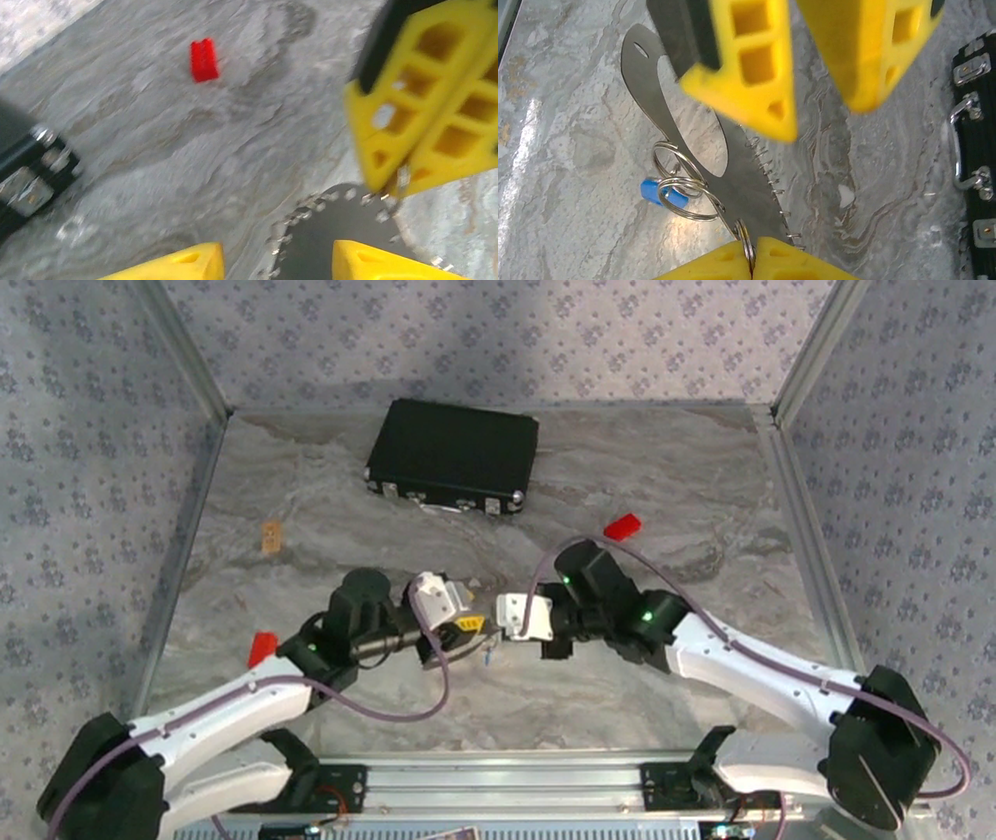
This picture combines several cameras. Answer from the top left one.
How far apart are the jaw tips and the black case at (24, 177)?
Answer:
That's about 0.284 meters.
